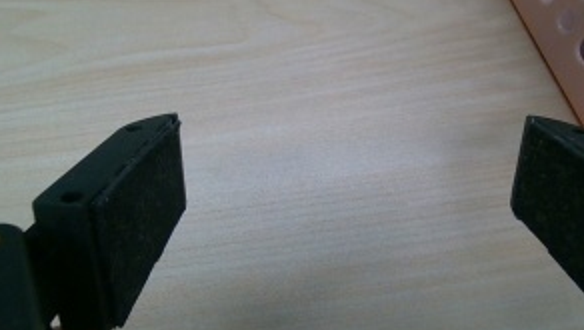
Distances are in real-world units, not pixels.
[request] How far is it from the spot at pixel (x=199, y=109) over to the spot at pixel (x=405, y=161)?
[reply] 8 centimetres
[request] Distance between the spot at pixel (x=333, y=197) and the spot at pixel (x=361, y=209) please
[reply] 1 centimetre
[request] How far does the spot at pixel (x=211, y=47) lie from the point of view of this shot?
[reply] 17 centimetres
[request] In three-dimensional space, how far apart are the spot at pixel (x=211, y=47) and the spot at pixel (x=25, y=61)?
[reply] 7 centimetres
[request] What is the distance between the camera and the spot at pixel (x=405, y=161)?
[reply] 15 centimetres
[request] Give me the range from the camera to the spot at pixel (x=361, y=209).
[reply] 14 centimetres
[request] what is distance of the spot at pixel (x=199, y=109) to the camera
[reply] 16 centimetres
